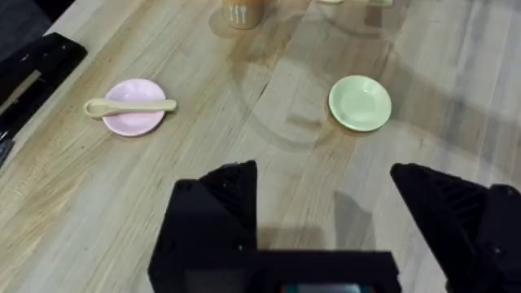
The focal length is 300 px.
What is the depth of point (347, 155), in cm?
36.4
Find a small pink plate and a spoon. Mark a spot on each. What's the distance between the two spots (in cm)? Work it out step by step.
Small pink plate: at (131, 124), depth ~ 36.5 cm
Spoon: at (100, 108), depth ~ 36.1 cm
Gap across the image ~ 4.1 cm
Depth gap = 36.5 - 36.1 = 0.4 cm
Total distance = sqrt(gap across the image**2 + depth gap**2) = sqrt(4.1**2 + 0.4**2) = 4.1 cm
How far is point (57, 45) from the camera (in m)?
0.37
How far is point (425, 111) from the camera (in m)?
0.39
